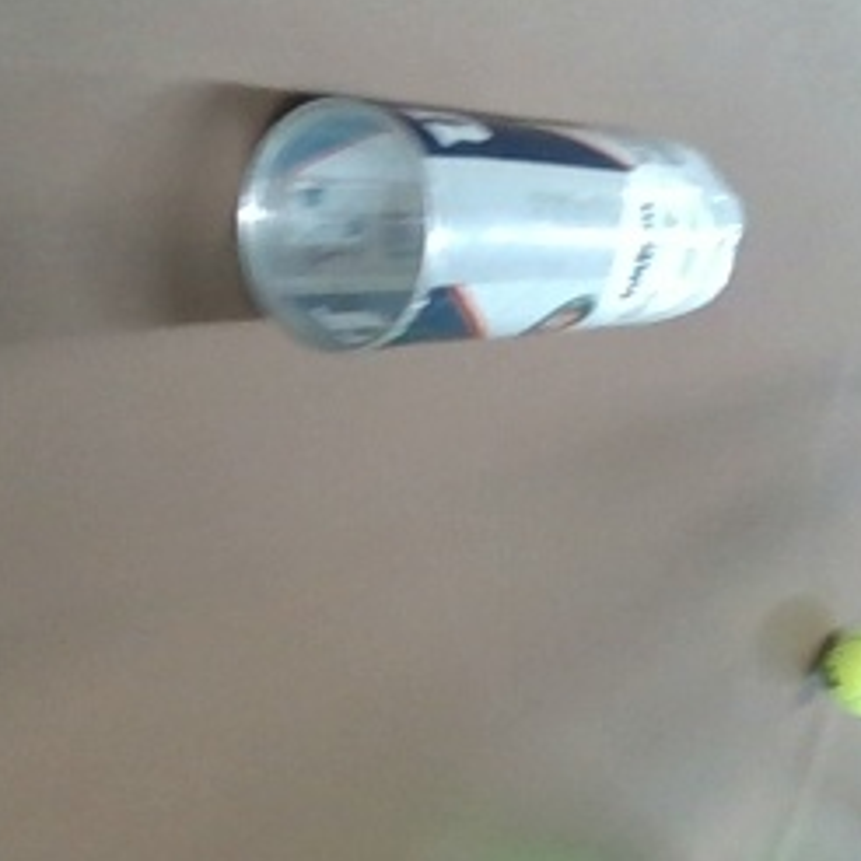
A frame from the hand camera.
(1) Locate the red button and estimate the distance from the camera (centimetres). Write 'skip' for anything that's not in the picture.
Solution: skip
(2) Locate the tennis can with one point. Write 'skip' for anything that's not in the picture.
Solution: x=481, y=229
